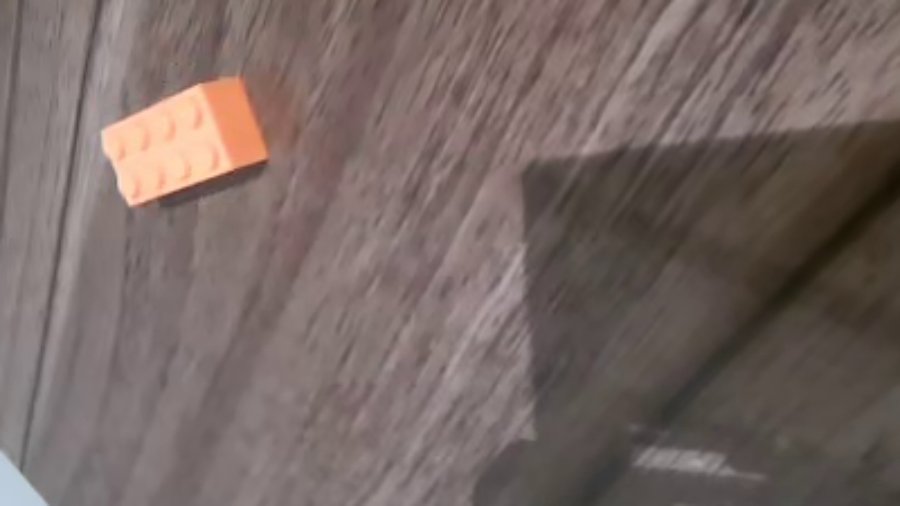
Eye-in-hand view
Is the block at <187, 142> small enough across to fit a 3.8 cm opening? Yes.
